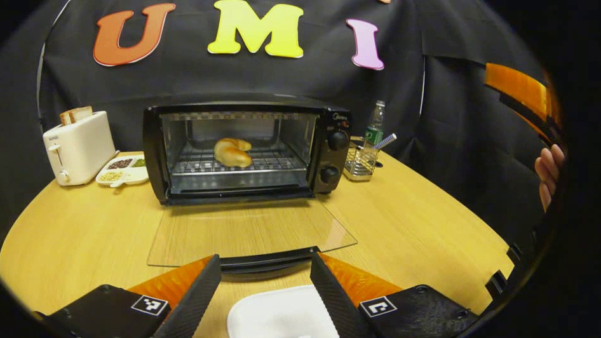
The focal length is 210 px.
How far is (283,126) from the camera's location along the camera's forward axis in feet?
1.575

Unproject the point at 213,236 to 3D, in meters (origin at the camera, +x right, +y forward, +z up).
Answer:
(-0.120, 0.254, -0.109)

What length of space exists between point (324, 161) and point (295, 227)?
0.133m

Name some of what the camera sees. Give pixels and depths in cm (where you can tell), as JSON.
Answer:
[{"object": "bottle", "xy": [373, 126], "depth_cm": 57.9}, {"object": "wire holder", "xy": [362, 158]}, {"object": "white toaster", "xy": [78, 145]}, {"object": "black electric oven", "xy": [242, 145]}, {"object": "sectioned dish", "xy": [123, 169], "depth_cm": 33.7}, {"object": "white plate", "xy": [283, 326]}]

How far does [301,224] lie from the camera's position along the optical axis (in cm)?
31.0

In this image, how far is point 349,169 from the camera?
1.553 ft

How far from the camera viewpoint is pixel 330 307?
0.310 feet

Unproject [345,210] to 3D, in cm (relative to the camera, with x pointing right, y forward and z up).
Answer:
(8.3, 35.8, -8.5)

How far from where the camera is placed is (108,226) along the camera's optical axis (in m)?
0.203

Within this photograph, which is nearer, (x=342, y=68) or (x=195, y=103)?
(x=195, y=103)

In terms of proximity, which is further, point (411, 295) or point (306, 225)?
point (306, 225)

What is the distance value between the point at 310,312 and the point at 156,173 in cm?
29.2

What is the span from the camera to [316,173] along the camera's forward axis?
352 millimetres

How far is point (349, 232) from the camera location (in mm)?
304

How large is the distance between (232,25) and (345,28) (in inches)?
17.15

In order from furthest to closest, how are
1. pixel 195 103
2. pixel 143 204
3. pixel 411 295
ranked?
pixel 143 204, pixel 195 103, pixel 411 295

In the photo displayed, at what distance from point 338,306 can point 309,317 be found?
113 mm

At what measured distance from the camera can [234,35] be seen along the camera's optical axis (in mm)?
508
